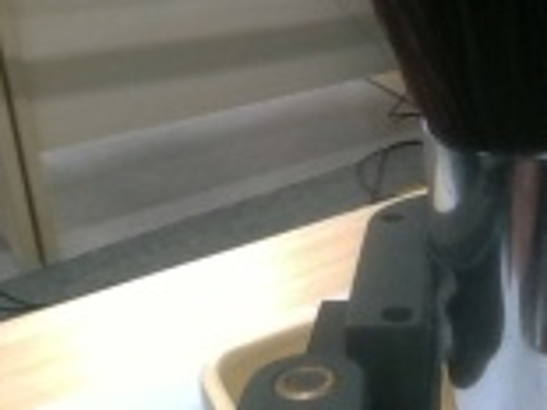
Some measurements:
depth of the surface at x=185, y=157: 1.74 m.
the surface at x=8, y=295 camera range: 1.58 m.
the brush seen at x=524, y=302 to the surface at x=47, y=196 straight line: 1.57 m.
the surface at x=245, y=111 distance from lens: 1.77 m.
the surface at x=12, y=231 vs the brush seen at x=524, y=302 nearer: The brush seen at x=524, y=302.
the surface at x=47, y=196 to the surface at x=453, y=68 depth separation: 1.52 m.
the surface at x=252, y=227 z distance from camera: 1.79 m.
